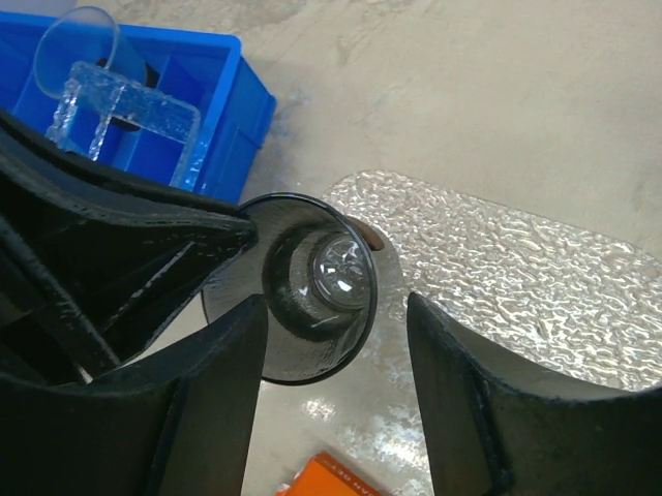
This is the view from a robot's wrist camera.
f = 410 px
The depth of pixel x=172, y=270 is 15.4 cm.
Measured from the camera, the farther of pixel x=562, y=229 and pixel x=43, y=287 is pixel x=562, y=229.
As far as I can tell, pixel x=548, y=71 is 33.7 cm from the camera.
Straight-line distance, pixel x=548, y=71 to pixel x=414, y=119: 11.6 cm.
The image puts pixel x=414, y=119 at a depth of 36.1 cm.
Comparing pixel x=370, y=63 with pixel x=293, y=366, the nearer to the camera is pixel x=293, y=366.
